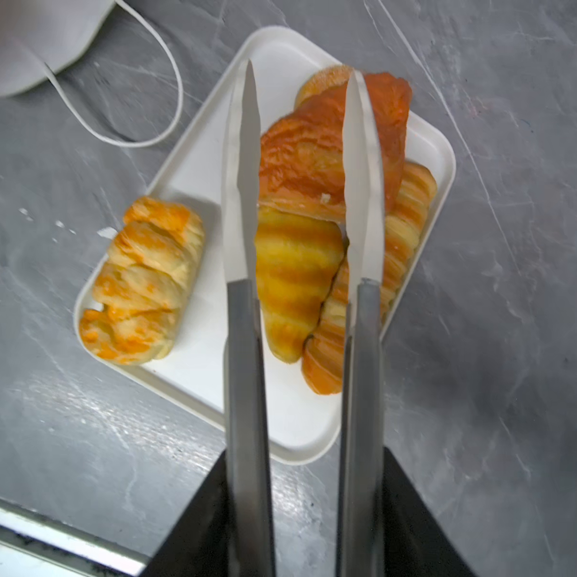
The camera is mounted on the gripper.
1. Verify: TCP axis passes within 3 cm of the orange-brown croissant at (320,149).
No
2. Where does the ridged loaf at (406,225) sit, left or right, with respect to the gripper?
Right
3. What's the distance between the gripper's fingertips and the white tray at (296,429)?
18.1 cm
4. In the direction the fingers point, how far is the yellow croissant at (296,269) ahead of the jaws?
14.8 cm
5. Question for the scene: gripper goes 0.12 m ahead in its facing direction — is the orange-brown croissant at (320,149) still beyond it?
Yes
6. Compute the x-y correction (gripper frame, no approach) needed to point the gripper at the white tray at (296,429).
0.4 cm left; 13.3 cm down
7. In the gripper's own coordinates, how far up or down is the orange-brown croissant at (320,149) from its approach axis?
6.3 cm up
